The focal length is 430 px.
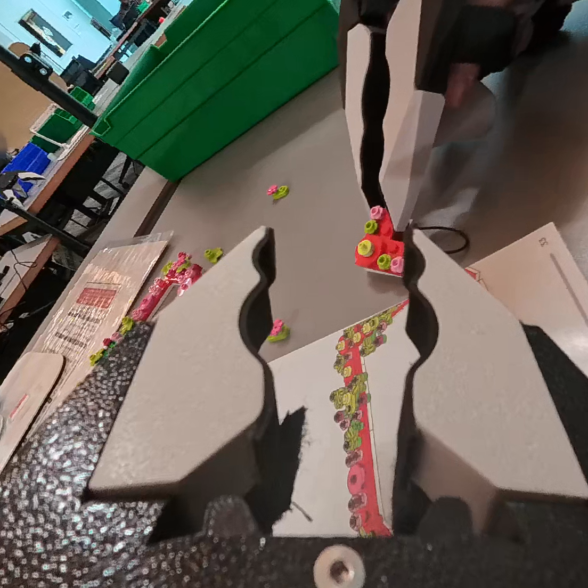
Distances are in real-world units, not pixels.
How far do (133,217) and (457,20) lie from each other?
20.11 inches

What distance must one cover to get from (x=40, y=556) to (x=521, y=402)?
74 millimetres

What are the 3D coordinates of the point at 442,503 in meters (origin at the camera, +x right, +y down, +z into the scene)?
(0.021, 0.029, 0.059)

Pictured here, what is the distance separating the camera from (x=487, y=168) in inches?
7.99

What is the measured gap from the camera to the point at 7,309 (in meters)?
1.510

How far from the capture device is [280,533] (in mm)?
179

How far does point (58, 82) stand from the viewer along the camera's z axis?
1689 millimetres

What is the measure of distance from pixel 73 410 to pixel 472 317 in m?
0.080

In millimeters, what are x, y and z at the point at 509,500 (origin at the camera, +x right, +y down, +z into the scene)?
(31, 30, 60)

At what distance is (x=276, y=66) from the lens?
39.8 cm

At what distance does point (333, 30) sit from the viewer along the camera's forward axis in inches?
14.34

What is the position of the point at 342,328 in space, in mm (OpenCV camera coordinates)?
(26, 17, 216)

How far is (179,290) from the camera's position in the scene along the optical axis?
356 millimetres

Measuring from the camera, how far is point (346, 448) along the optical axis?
178mm

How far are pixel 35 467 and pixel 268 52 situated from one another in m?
0.401

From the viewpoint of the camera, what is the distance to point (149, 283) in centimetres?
42.4
